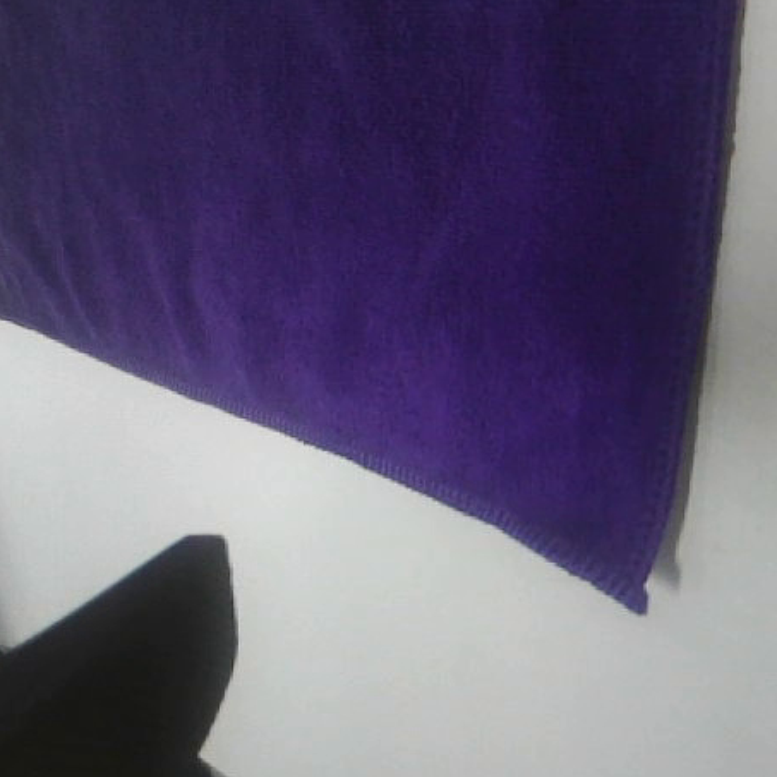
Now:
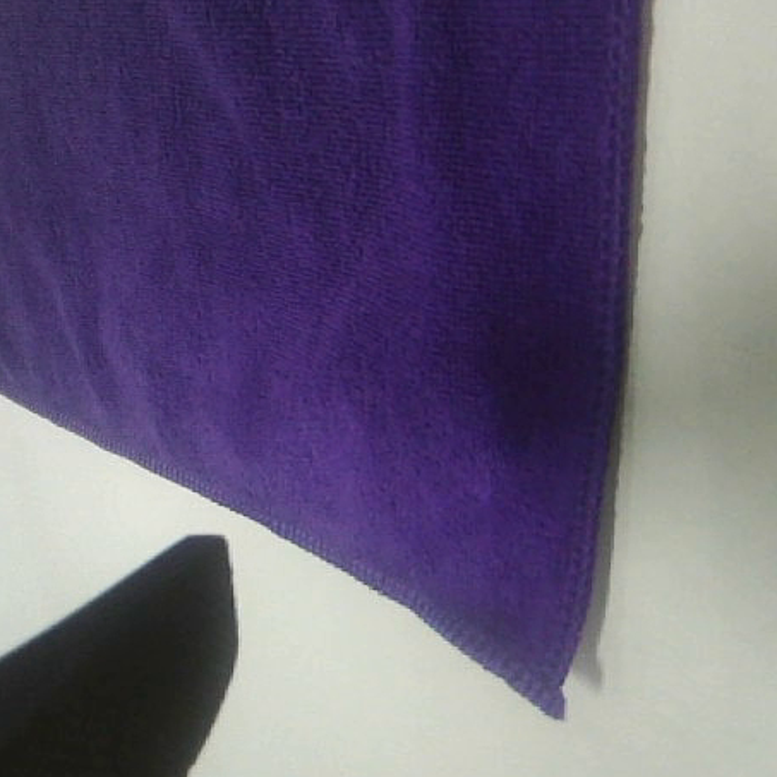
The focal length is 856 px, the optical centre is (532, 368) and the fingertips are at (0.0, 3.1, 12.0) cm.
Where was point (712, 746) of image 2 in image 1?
out of view
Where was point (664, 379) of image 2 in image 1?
[752, 293]
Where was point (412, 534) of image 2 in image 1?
[499, 454]
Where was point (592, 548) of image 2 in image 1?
[677, 452]
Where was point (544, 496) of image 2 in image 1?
[631, 407]
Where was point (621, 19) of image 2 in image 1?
out of view
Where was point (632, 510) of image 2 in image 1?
[717, 415]
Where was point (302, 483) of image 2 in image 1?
[391, 413]
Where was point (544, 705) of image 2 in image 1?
[628, 602]
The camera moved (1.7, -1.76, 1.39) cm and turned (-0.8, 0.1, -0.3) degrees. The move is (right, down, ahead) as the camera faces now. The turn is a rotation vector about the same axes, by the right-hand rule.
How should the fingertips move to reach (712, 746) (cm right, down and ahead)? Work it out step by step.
Same point in image 1: out of view, so can't triangulate
Estimated depth ≈ 15.0 cm
Right of the camera = (x − centre x) × depth / focal length = (712 − 532) × 15.0 / 856 = 3.2 cm
Down from the camera = (y − centre y) × depth / focal length = (746 − 368) × 15.0 / 856 = 6.6 cm
From the fingertips = (right, down, depth) − fingertips = (3.2, 6.6, 15.0) − (0.0, 3.1, 12.0) = (3.2, 3.5, 3.0) cm
Between the fingers? no
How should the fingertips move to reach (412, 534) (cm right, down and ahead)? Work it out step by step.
Same point in image 1: (499, 454)
Lens distortion: small
Corrected for the turn = (499, 454) rotated by (0.8, -0.1, 0.3) degrees = (497, 442)
Shift in y = 442 − 534 = -92 px
Pixels from centre = 442 − 368 = 74 px
Depth = (focal length × move down − pixels from centre × move ahead) / shift = (856 × (-1.76) − 74 × 1.39) / (-92) = (-1506.56 − 102.86) / (-92) = -1609.42 / (-92) = 17.5 cm
Right of the camera = (x − centre x) × depth / focal length = (412 − 532) × 17.5 / 856 = -2.5 cm
Down from the camera = (y − centre y) × depth / focal length = (534 − 368) × 17.5 / 856 = 3.4 cm
From the fingertips = (right, down, depth) − fingertips = (-2.5, 3.4, 17.5) − (0.0, 3.1, 12.0) = (-2.5, 0.3, 5.5) cm
Between the fingers? no
